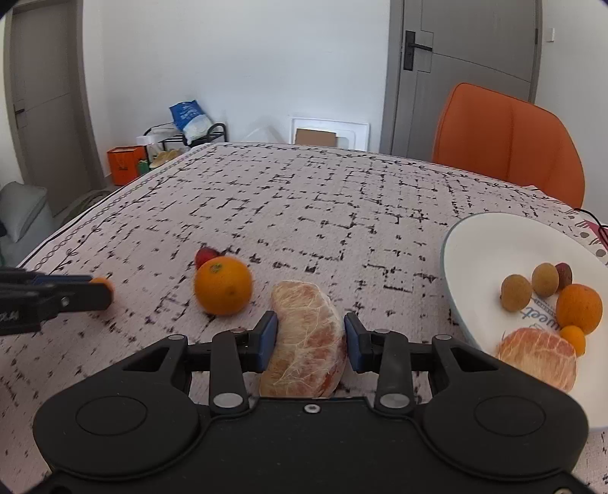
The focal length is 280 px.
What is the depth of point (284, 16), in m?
1.21
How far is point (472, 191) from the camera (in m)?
0.32
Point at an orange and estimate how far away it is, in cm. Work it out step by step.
Position in the image: (222, 282)
Opposite edges: (223, 256), (223, 315)
Apparent size = 315 - 256 = 59 px
Real size: about 3.7 cm
Distance from the camera = focal length * real size / apparent size = 280 * 3.7 / 59 = 17.6 cm
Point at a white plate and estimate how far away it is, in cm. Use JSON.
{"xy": [486, 247], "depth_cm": 19.9}
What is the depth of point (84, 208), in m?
1.78
